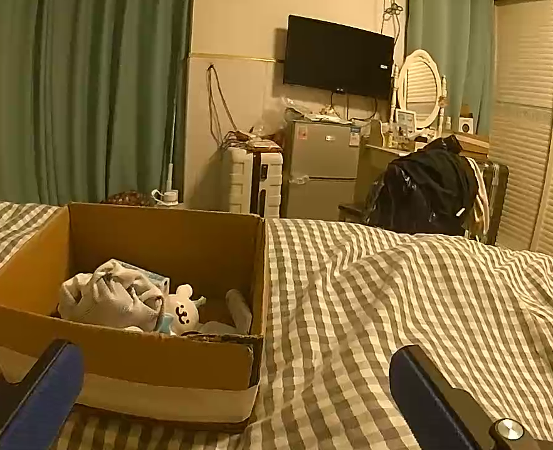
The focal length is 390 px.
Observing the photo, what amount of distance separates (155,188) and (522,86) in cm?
266.7

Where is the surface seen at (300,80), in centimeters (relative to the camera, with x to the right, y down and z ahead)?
(15.2, -85.9, 219.9)

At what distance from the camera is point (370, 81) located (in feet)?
7.52

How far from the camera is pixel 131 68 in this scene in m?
2.05

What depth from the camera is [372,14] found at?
222.7 centimetres

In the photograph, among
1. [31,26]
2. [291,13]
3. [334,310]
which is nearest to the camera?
[334,310]

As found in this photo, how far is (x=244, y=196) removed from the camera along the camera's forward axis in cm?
191.8

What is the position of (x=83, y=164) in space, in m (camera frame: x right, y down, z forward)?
(-1.153, -0.370, 2.097)

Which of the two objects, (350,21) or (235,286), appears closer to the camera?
(235,286)

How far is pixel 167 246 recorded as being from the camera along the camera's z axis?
1.278 feet

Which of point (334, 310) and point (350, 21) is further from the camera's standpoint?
point (350, 21)

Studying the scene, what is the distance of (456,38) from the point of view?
2367 mm

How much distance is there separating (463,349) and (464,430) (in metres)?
0.33

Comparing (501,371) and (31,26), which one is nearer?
(501,371)

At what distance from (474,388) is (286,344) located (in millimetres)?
184

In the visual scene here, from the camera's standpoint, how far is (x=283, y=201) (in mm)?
2042

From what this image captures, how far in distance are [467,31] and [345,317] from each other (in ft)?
9.29

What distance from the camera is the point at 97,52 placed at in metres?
1.93

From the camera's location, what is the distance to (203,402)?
238 millimetres

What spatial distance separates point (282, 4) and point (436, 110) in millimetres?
1226

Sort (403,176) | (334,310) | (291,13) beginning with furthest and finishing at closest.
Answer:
(291,13)
(403,176)
(334,310)

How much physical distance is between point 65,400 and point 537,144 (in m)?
2.88

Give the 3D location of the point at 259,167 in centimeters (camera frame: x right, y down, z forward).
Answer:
(-8.0, -28.1, 189.6)
